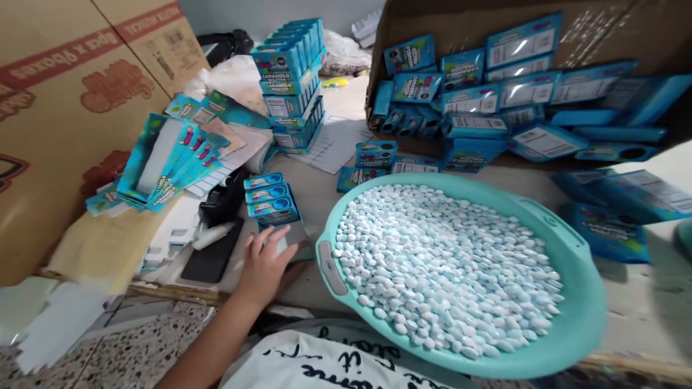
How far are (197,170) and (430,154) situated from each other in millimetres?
518

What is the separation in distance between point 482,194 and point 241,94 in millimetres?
631

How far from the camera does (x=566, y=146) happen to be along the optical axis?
46.5 centimetres

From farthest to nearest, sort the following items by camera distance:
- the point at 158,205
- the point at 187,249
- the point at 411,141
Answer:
the point at 411,141 > the point at 187,249 > the point at 158,205

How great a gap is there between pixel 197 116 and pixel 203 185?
290 millimetres

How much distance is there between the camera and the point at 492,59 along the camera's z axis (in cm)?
45.9

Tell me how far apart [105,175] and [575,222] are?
95.2 cm

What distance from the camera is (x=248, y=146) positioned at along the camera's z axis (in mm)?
459

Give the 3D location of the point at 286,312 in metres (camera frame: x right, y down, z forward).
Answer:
(-0.098, 0.246, 0.342)

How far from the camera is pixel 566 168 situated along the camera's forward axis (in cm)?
54.0

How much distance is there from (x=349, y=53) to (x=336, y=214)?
775 mm

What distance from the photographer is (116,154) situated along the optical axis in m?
0.396

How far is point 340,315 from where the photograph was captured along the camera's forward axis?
36.1cm

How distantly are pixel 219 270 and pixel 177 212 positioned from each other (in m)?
0.172

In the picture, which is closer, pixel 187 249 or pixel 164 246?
pixel 164 246

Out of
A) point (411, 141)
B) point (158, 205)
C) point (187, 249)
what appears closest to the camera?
point (158, 205)

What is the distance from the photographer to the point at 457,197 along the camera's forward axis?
417 mm

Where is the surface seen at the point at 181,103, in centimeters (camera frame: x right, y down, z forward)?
(-44.8, -33.3, 46.6)

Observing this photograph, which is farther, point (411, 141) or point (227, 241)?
point (411, 141)

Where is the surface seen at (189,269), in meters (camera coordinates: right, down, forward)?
(-0.303, 0.195, 0.370)

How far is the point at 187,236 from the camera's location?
35.9cm

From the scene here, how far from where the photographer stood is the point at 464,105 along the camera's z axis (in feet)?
1.585

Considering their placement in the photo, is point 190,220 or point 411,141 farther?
point 411,141
